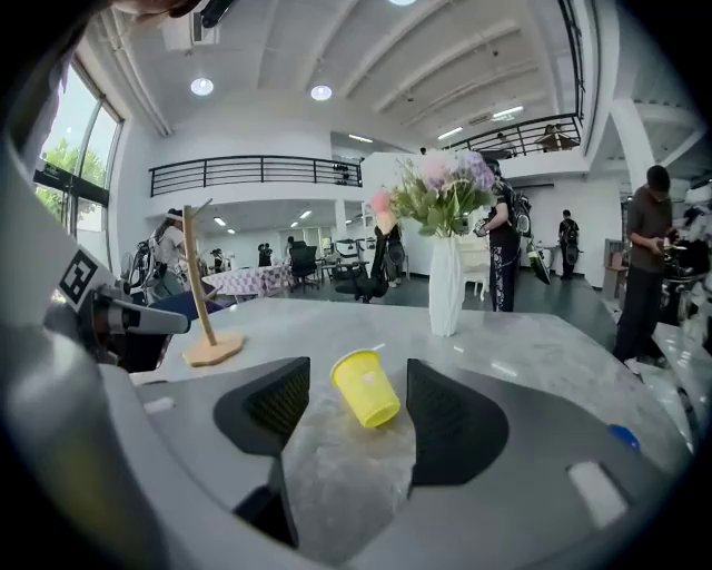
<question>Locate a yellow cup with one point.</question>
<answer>(365, 386)</answer>
